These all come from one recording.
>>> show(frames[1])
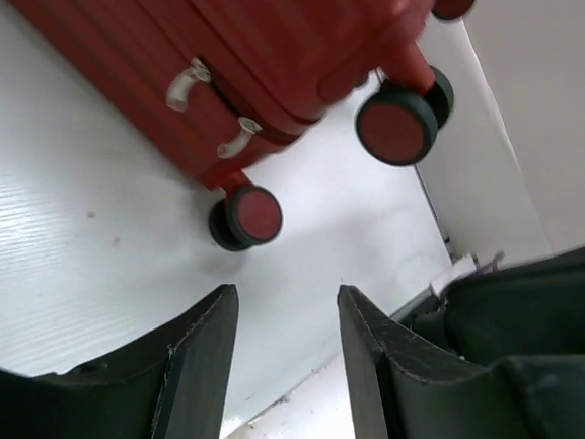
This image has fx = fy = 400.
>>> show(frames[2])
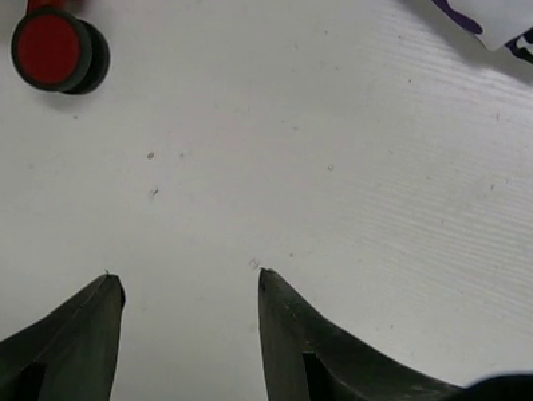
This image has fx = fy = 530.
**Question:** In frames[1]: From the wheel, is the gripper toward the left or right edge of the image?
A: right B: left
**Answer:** B

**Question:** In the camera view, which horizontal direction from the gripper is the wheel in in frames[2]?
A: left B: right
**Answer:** A

